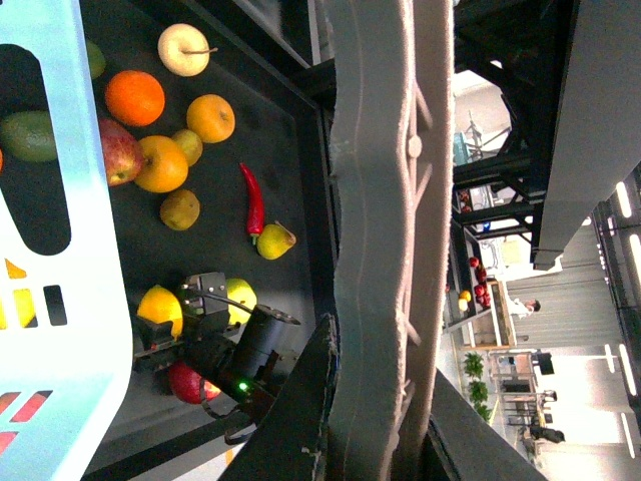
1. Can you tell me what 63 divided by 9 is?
7
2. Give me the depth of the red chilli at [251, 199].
0.791 m
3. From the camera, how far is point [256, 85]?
0.875 m
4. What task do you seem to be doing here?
Picking or sorting produce
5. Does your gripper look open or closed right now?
I can't tell for sure, because the fingers aren't clearly visible in this view.
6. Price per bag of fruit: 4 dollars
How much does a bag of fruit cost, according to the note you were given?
4 dollars
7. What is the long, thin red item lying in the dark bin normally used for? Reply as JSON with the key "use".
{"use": "adding spice to food"}
